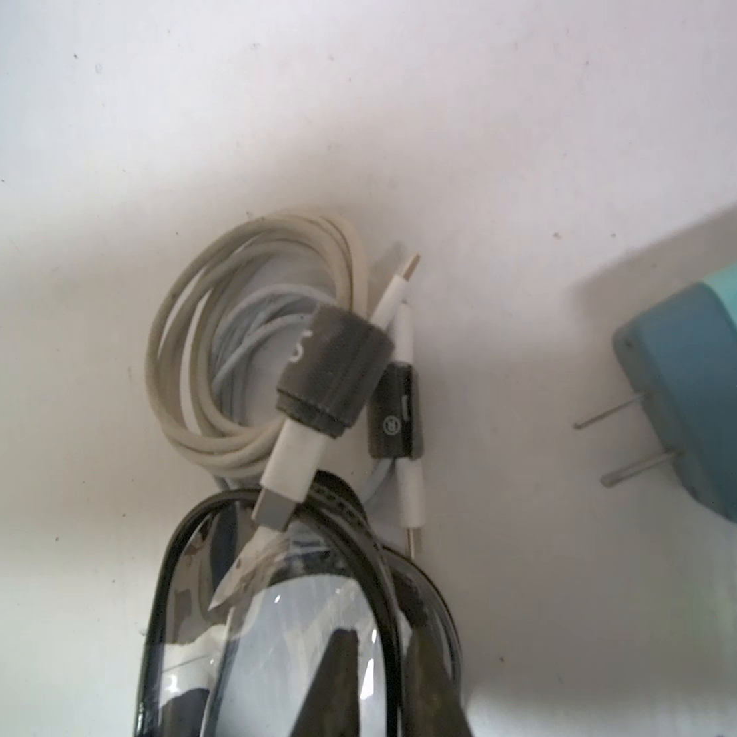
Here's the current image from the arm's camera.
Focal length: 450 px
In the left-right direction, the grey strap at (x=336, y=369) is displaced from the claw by 10 mm to the left.
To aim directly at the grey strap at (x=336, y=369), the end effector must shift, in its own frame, up.
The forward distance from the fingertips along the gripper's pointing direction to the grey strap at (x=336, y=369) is 24 mm.
